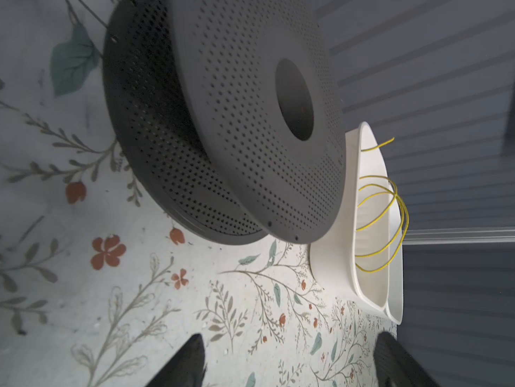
1. Along the approach vector, what's the offset from the TCP to the grey perforated spool at 157,135?
0.094 metres.
2. What move in the plane normal to the approach direction makes the tool tip face the grey perforated spool at 157,135 head-on?
Left 0.082 metres; up 0.061 metres.
